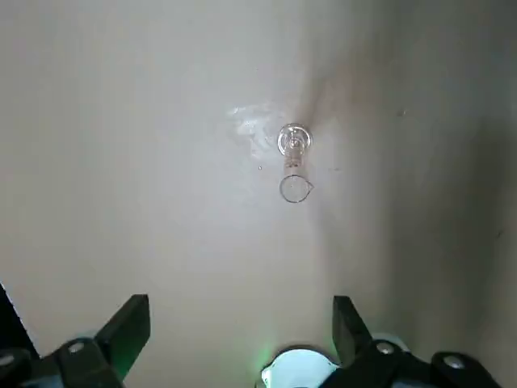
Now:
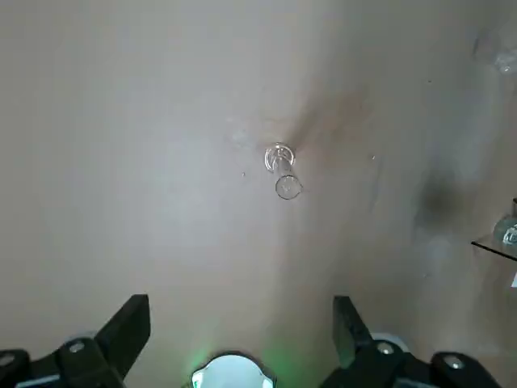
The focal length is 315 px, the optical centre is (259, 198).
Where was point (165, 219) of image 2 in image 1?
[195, 231]
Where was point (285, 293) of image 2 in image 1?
[337, 279]
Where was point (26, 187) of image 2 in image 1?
[63, 229]
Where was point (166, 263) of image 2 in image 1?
[209, 272]
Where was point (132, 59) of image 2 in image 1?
[114, 79]
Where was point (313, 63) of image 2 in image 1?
[305, 21]
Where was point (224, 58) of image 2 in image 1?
[206, 48]
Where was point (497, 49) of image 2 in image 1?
out of view
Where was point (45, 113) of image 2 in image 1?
[56, 157]
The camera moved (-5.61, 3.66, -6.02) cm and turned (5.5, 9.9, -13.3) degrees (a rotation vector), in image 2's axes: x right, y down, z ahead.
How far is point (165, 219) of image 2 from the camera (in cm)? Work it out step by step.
In image 1: (195, 231)
Lens distortion: small
With the camera's turn undone = (195, 231) rotated by (-5.5, -9.9, 13.3) degrees = (125, 241)
Parallax in x = 125 - 165 = -40 px
Pixels from centre = 125 - 259 = -134 px
Depth = (focal length * move right - pixels from centre * move ahead) / parallax = (315 * (-5.61) - (-134) * (-6.02)) / (-40) = (-1767.15 - 806.68) / (-40) = -2573.83 / (-40) = 64.3 cm
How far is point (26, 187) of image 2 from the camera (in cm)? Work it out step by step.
In image 1: (63, 229)
Lens distortion: small
With the camera's turn undone = (63, 229) rotated by (-5.5, -9.9, 13.3) degrees = (-30, 206)
Parallax in x = -30 - 26 = -56 px
Pixels from centre = -30 - 259 = -289 px
Depth = (focal length * move right - pixels from centre * move ahead) / parallax = (315 * (-5.61) - (-289) * (-6.02)) / (-56) = (-1767.15 - 1739.78) / (-56) = -3506.93 / (-56) = 62.6 cm
